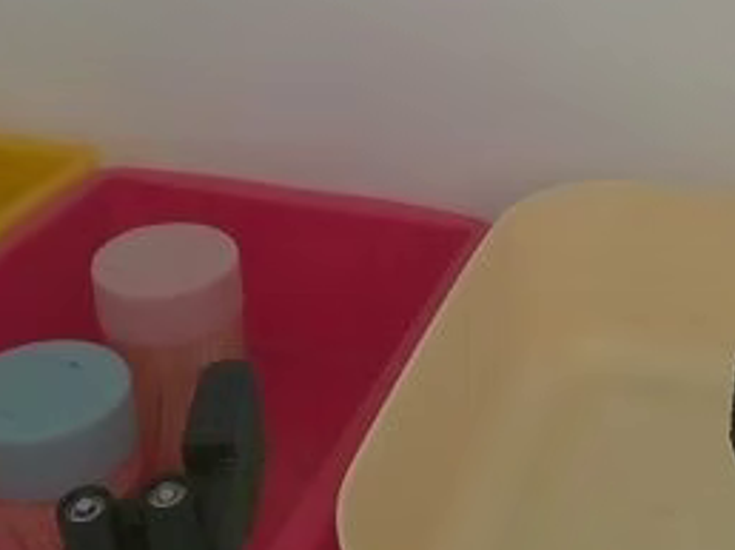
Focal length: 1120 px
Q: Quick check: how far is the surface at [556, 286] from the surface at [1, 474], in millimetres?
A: approximately 228 millimetres
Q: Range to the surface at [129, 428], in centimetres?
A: approximately 32.8 centimetres
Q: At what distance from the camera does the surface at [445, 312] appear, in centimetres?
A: approximately 36.2 centimetres
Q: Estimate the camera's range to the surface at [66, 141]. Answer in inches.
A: approximately 21.7 inches
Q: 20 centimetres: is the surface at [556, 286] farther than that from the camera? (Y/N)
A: Y
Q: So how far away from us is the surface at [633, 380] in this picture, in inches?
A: approximately 17.9 inches
